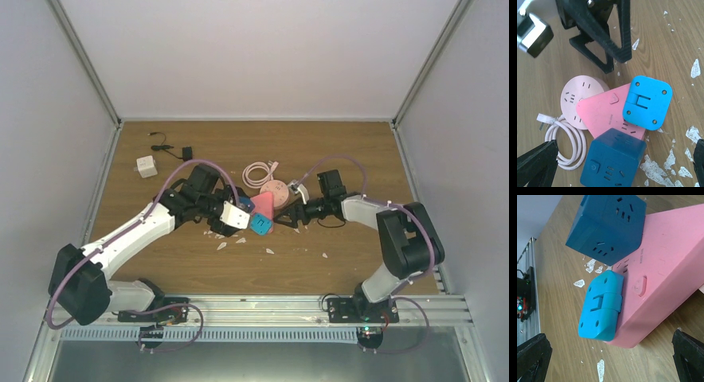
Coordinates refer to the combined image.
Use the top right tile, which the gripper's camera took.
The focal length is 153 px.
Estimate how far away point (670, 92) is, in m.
0.189
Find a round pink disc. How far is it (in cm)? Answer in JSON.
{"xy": [576, 97], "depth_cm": 28.8}
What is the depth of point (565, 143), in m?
0.344
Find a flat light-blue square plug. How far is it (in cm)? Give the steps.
Position in the image: (647, 102)
Edge pixels: (639, 126), (655, 79)
Size in pixels = √((655 - 639)² + (126 - 79)²) = 50 px
Actual size ≈ 6.4 cm
Depth = focal length × actual size / size in pixels = 153 × 6.4 / 50 = 19.6 cm
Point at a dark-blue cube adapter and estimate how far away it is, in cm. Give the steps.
Position in the image: (613, 161)
Edge pixels: (587, 153), (636, 170)
Size in pixels = √((636 - 587)² + (170 - 153)²) = 52 px
Actual size ≈ 5.9 cm
Depth = focal length × actual size / size in pixels = 153 × 5.9 / 52 = 17.4 cm
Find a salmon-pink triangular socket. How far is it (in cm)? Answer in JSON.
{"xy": [600, 113], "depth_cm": 23.6}
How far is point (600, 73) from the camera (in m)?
0.319
